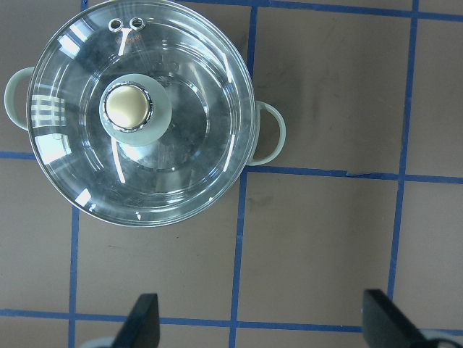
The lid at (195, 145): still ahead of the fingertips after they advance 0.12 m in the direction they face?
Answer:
Yes
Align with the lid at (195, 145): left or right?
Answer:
left
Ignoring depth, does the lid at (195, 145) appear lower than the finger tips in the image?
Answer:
No
